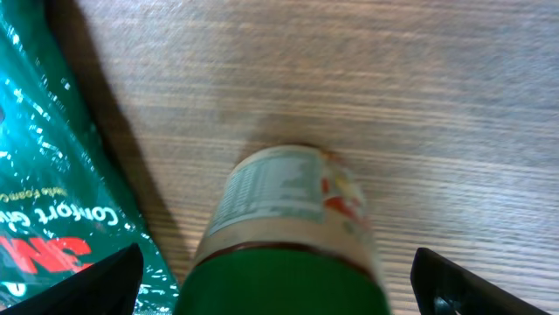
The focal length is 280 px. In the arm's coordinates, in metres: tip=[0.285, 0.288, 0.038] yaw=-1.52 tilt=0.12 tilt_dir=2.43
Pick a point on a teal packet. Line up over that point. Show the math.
Teal packet: pixel (71, 217)
Going straight down, the gripper lands at: (285, 179)
Gap right in the image ≈ -0.108 m
Gap up in the image ≈ -0.021 m
Image right, in the arm's axes = (cos(yaw), sin(yaw)) = (cos(-1.52), sin(-1.52)) = (0.051, -0.999)
Image up, in the arm's axes = (-sin(yaw), cos(yaw)) = (0.999, 0.051)
Move = gap right × image right + gap up × image up = -0.108 × (0.051, -0.999) + (-0.021) × (0.999, 0.051) = (-0.026, 0.107) m
Target = tip + move = (0.285, 0.288) + (-0.026, 0.107) = (0.259, 0.395) m
Distance to move = √((-0.026)² + 0.107²) = 0.110 m
Lined up before the move (within 0.02 m)? 0.110 ≥ 0.02, so no
